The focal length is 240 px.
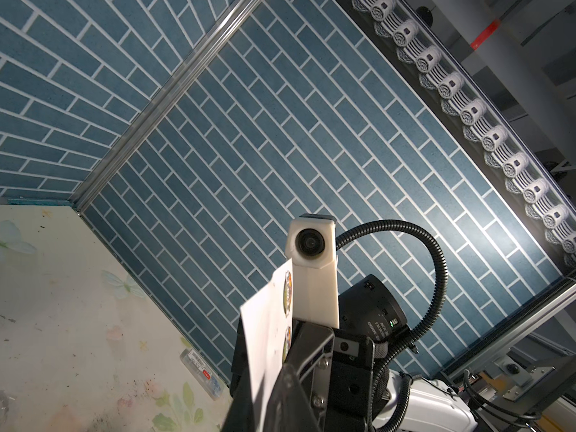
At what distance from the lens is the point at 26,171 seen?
47.5 centimetres

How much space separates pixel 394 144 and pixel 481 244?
319 millimetres

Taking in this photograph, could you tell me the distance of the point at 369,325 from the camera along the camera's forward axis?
0.23 meters

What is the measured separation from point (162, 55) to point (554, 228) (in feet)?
3.28

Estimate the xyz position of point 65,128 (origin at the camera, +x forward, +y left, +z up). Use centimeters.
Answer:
(48.2, 46.7, 17.2)

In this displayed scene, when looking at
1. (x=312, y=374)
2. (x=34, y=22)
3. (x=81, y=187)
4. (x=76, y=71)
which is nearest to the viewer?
(x=312, y=374)

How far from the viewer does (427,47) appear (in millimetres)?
626

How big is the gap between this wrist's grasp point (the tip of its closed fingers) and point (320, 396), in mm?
72

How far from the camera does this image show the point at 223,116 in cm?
65.2

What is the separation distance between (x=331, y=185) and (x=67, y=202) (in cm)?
70.9

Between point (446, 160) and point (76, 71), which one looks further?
point (446, 160)

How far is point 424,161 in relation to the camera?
25.43 inches

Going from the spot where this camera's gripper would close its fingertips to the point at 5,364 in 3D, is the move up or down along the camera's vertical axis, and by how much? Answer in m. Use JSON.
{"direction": "down", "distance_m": 0.133}

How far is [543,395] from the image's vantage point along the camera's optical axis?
0.49 meters

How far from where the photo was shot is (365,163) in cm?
64.8

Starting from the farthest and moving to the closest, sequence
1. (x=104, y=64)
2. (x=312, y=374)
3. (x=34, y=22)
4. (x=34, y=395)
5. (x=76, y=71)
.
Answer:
1. (x=104, y=64)
2. (x=76, y=71)
3. (x=34, y=22)
4. (x=34, y=395)
5. (x=312, y=374)

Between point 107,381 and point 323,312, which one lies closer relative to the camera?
point 323,312

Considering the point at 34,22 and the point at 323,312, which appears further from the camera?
the point at 34,22

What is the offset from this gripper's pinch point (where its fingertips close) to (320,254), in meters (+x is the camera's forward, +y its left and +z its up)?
(0.071, -0.029, 0.031)

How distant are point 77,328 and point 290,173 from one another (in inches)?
21.56

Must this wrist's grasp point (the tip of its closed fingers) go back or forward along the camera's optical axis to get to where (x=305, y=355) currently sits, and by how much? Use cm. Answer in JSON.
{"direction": "forward", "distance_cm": 4.3}

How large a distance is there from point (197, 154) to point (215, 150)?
54mm

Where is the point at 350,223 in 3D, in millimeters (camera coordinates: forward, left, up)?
(653, -161, -23)

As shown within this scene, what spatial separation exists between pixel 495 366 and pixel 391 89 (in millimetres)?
696

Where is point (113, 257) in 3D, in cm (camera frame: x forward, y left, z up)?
(60.4, 46.5, -10.5)

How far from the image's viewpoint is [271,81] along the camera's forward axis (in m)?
0.65

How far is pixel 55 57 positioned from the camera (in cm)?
39.0
